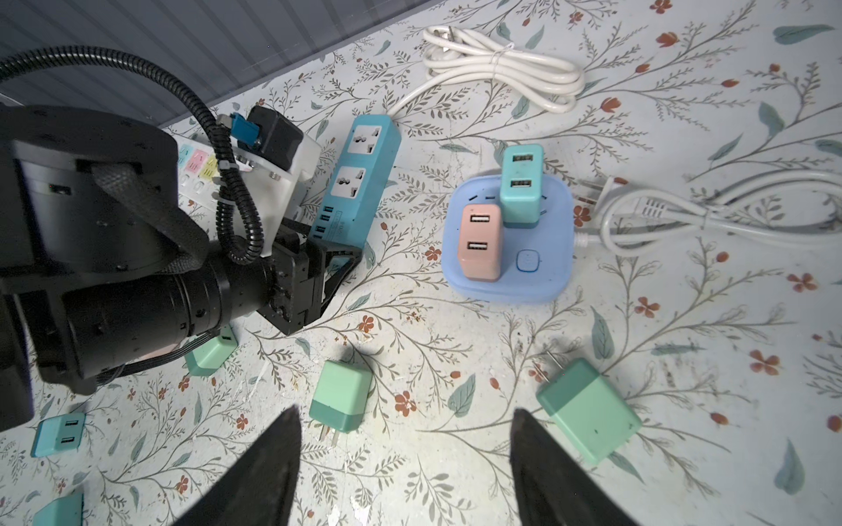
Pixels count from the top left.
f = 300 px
[request] Using a camera frame where z increases straight out from the lens, is the z value of the teal charger at 522,187 smaller than that of the teal power strip at 360,174?
[reply] yes
[request] In a depth visualization where nearer surfaces are drawn brighter, which would appear darker, the teal power strip at 360,174 or the teal charger at 522,187?
[reply] the teal power strip
[request] In the camera's view, shifting the gripper which way, right or left, would widen the sideways gap to the teal power strip at 360,174?
[reply] right
[request] When the gripper slides sideways to push the teal power strip at 360,174, which side of the gripper trails, right or left, from the camera's view?
[reply] right
